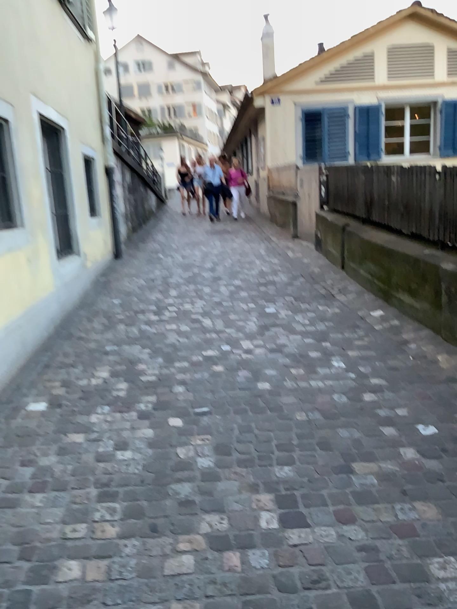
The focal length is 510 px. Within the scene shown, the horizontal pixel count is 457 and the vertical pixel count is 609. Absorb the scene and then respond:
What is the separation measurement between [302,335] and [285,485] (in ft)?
6.91

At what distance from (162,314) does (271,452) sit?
264 cm

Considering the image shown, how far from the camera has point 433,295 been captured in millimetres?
3996

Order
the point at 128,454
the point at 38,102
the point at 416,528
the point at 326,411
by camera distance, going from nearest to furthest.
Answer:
the point at 416,528, the point at 128,454, the point at 326,411, the point at 38,102

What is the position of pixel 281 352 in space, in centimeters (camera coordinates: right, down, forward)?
(41, 41, 384)

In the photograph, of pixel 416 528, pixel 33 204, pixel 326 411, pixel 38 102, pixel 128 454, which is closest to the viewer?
pixel 416 528

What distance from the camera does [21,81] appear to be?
3.87m

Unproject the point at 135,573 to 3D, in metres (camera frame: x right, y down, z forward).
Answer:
(-0.31, 0.95, 1.73)

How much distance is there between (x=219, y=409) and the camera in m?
2.92

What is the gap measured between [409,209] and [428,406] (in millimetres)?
2143

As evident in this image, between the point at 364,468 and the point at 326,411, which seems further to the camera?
the point at 326,411

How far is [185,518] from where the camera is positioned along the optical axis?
2.01 m

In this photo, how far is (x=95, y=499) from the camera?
2135 mm

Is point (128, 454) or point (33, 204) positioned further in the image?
point (33, 204)

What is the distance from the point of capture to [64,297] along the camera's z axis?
458 centimetres

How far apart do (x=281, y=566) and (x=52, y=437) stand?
4.70ft

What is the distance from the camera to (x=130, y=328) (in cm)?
448

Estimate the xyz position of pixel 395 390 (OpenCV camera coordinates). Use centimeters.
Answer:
(104, 57, 314)

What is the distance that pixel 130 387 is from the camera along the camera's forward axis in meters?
3.24

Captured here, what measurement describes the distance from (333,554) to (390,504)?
40 centimetres

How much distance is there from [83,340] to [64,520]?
232 centimetres

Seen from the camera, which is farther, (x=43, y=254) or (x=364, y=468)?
(x=43, y=254)

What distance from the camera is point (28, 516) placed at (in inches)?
79.8
